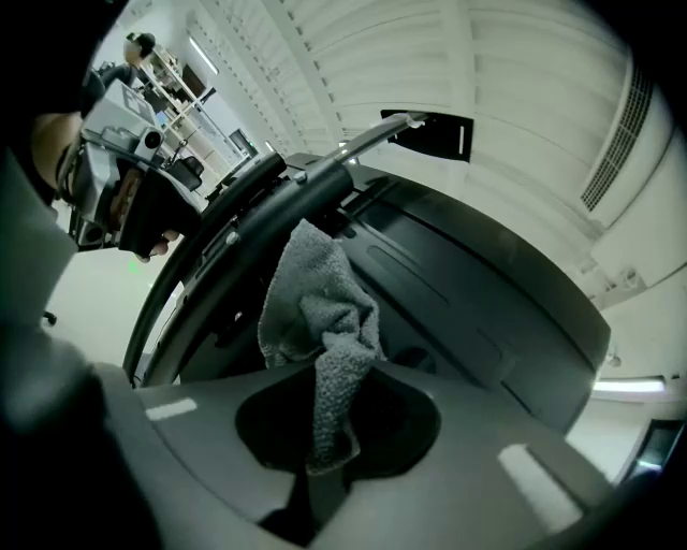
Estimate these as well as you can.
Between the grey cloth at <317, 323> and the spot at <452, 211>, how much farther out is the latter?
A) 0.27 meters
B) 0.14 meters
B
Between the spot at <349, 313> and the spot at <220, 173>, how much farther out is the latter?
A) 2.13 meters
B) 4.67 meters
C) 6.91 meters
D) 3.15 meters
D
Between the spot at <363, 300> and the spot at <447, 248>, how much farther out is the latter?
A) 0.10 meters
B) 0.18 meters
A
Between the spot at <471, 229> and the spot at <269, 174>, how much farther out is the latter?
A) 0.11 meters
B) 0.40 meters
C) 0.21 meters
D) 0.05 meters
D
